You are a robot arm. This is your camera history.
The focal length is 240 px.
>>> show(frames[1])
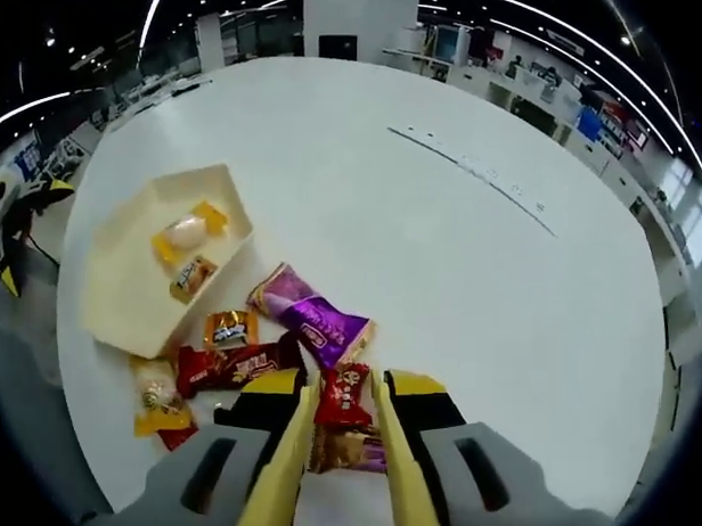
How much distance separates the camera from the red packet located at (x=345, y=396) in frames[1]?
119 mm.
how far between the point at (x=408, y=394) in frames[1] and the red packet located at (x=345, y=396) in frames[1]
~53 mm
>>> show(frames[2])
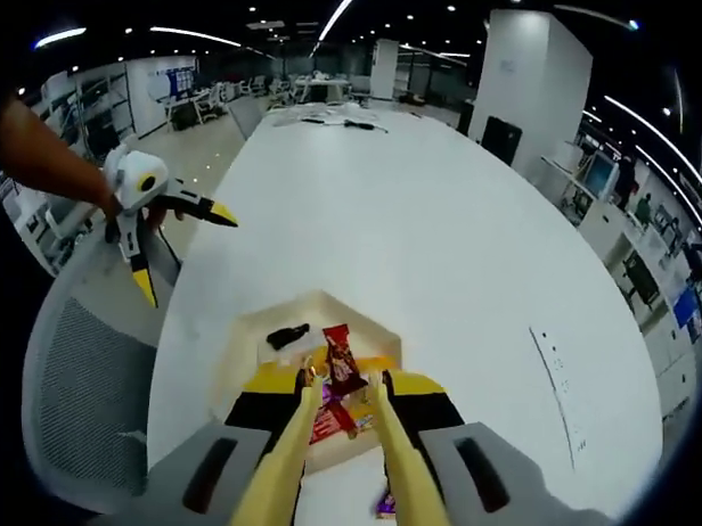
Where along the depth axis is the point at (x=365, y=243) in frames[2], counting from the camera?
The camera is 424 mm from the point at (x=365, y=243) in frames[2].
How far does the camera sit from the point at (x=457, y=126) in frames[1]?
Looks like 389 mm.
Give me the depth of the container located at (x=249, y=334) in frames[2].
268 mm, roughly.
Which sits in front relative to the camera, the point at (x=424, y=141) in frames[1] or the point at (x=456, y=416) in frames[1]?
the point at (x=456, y=416) in frames[1]
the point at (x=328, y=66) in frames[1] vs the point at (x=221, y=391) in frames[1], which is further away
It's the point at (x=328, y=66) in frames[1].
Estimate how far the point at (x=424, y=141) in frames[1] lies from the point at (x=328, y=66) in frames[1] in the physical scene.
About 756 mm, straight-line.
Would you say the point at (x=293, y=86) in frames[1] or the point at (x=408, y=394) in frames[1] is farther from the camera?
The point at (x=293, y=86) in frames[1] is further.
